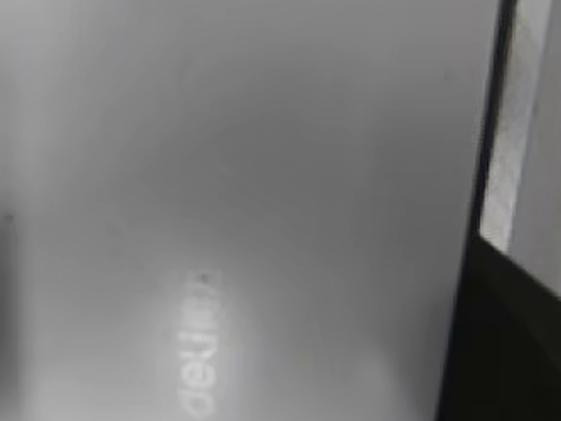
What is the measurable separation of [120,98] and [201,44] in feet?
0.04

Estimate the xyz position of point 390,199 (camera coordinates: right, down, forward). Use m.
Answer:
(0.012, -0.001, 0.094)

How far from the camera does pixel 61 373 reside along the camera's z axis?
103 millimetres

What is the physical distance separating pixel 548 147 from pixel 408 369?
4.6cm

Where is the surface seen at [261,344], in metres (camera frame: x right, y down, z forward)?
(-0.002, 0.016, 0.102)

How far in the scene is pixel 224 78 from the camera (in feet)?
0.28

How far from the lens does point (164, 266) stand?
0.10 meters

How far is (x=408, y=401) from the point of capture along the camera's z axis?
0.11 metres

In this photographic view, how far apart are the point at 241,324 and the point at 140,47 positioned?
1.40 inches

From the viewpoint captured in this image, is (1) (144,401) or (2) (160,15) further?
(1) (144,401)

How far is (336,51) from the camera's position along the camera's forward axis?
0.282 ft

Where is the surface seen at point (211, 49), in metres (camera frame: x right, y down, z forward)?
(-0.007, -0.017, 0.085)

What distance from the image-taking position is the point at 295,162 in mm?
91

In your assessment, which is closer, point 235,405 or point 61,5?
point 61,5

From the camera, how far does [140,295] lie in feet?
0.32

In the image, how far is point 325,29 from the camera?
8.5cm

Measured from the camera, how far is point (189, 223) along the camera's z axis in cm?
9.4

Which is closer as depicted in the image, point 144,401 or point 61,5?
point 61,5

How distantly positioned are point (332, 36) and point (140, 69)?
21mm
